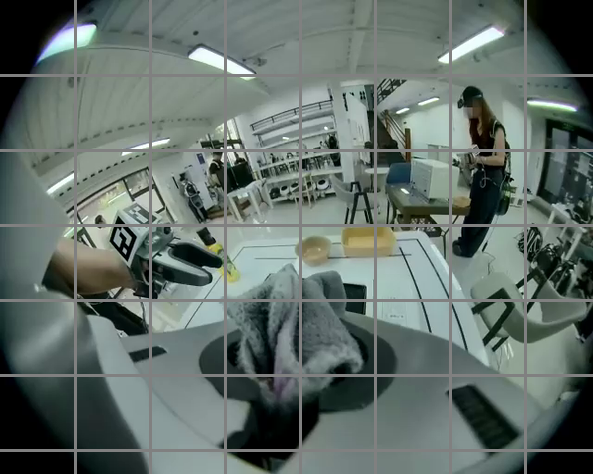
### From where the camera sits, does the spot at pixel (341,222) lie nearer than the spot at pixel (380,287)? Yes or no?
No.

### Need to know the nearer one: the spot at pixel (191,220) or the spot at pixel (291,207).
The spot at pixel (291,207).

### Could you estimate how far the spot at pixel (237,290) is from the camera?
1.4 ft.

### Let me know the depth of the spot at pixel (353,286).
0.8 ft.

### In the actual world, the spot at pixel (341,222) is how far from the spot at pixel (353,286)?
6.9 ft.

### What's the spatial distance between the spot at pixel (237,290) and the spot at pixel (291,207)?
10.0 ft.

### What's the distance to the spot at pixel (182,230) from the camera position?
12.7 ft.

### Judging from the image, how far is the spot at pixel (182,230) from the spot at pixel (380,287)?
17.8 ft.

